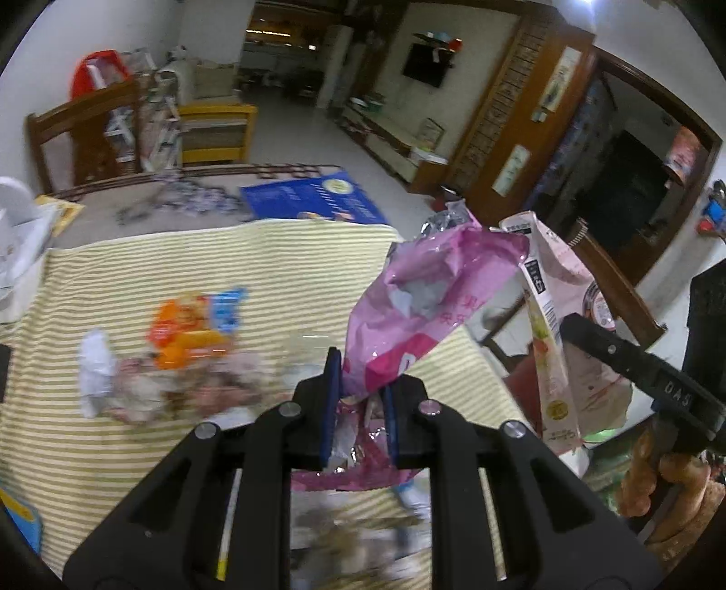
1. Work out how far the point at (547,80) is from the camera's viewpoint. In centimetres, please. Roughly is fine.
About 139 centimetres.
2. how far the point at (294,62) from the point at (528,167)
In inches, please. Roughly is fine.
~189 inches
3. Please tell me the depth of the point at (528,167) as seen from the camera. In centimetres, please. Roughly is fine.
I'd estimate 184 centimetres.
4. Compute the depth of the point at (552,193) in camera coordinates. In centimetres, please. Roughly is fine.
227 centimetres or so.
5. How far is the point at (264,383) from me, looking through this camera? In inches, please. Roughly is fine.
Estimated at 11 inches.
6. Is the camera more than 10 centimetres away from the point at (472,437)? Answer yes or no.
no
